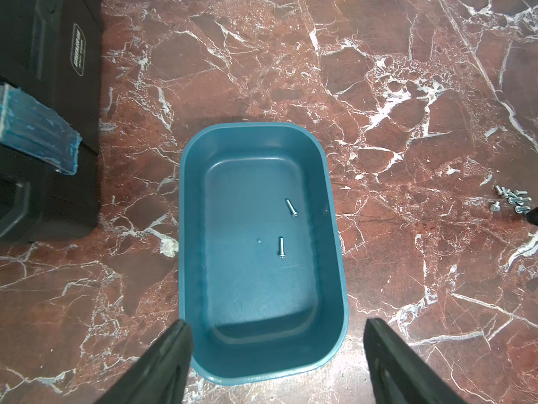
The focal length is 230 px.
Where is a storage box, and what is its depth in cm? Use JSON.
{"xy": [262, 370], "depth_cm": 21.9}
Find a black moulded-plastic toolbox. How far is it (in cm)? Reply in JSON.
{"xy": [17, 190], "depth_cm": 17.9}
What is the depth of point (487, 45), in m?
0.445
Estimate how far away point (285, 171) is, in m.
0.329
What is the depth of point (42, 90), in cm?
20.5
